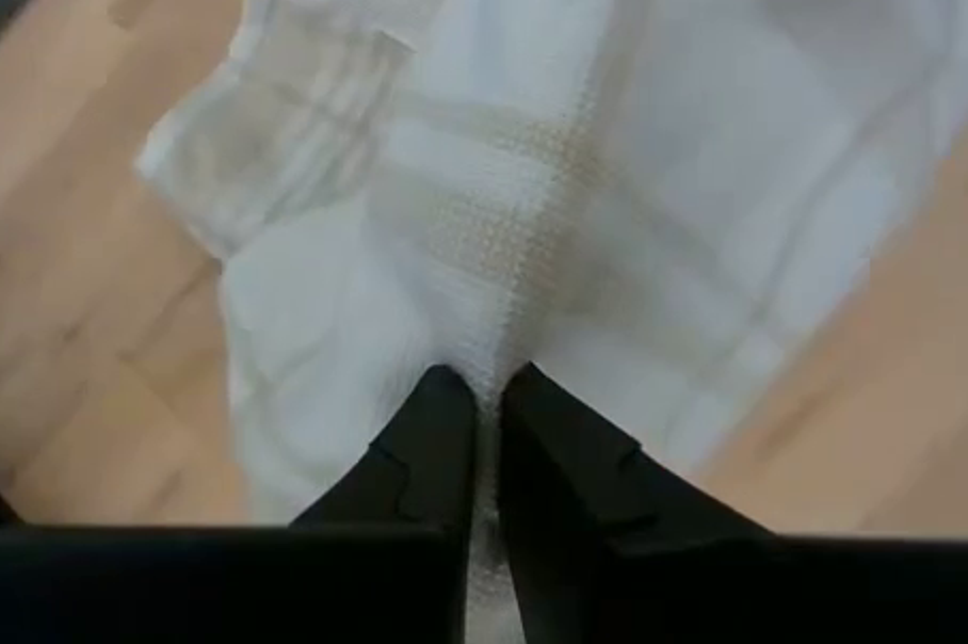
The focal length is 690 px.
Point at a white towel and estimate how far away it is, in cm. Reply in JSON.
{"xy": [555, 146], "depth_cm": 9.2}
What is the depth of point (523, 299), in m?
0.092
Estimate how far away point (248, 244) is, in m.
0.245
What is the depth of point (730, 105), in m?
0.200
